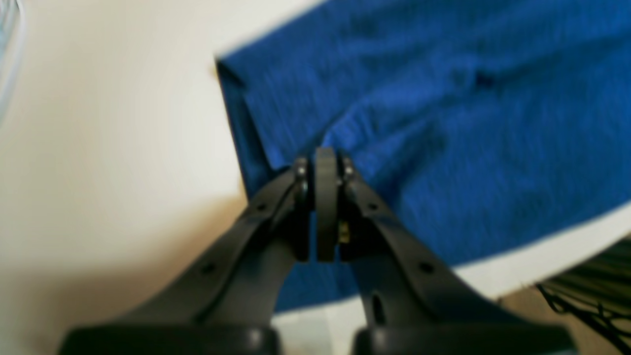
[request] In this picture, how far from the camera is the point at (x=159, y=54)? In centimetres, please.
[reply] About 18.5 cm
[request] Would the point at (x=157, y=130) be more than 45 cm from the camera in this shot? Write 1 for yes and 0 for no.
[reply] 0
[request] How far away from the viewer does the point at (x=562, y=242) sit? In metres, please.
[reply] About 0.162 m
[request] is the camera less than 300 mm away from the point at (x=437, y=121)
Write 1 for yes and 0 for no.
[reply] 1
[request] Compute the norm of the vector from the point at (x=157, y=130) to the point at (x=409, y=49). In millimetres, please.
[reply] About 179 mm
